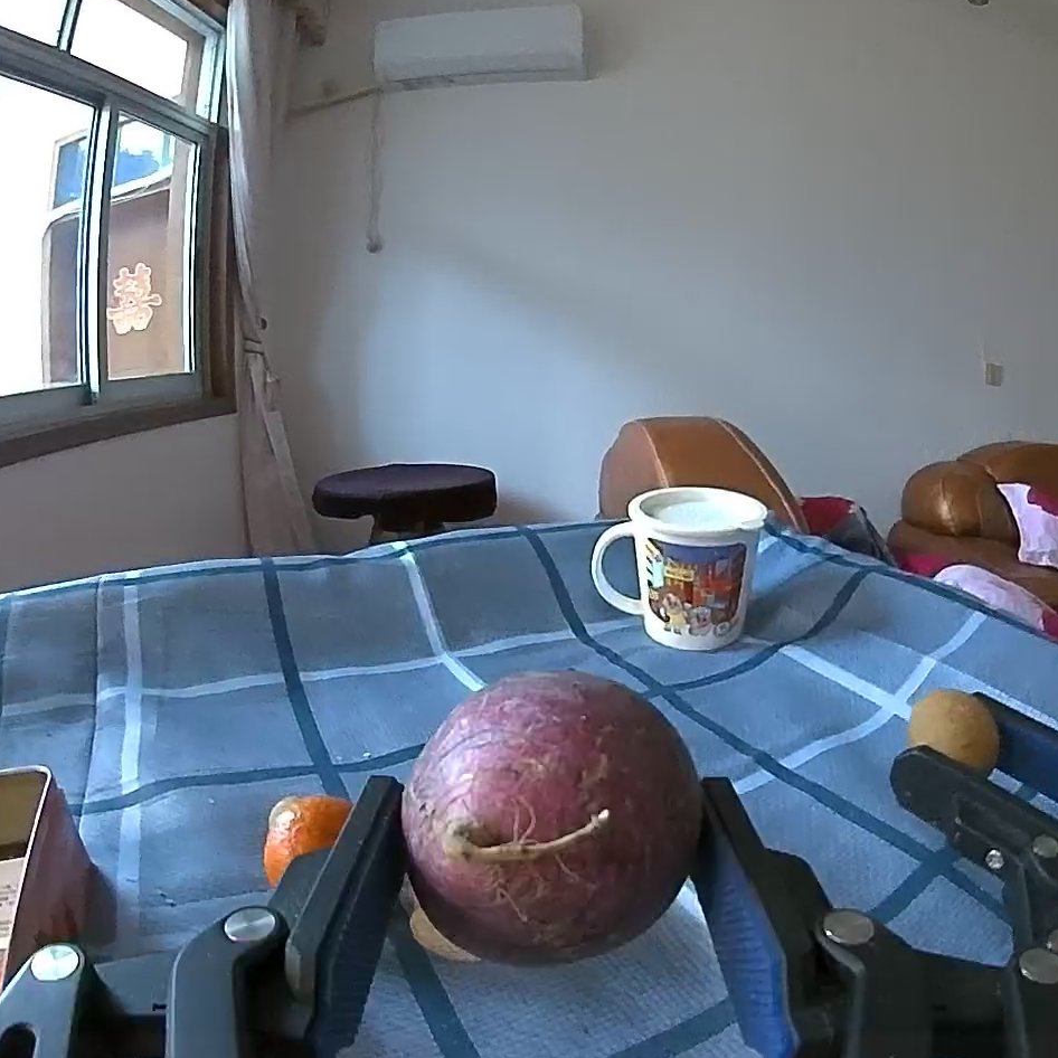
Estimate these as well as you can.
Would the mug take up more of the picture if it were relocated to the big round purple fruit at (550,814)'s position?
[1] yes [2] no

1

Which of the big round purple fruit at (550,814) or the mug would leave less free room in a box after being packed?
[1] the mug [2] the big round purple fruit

1

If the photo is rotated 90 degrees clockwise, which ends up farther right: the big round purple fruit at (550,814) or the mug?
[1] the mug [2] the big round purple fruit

1

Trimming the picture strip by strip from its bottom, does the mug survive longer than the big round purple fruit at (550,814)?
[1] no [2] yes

2

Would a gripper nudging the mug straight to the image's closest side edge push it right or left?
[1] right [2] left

1

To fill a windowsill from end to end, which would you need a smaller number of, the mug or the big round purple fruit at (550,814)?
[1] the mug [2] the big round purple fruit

1

